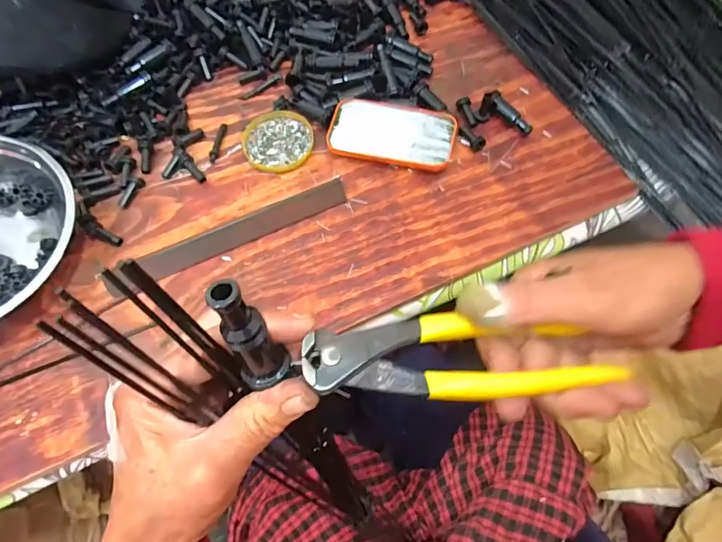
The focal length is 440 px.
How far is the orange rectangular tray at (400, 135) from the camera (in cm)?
52.1
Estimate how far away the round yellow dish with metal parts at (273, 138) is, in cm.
53.4
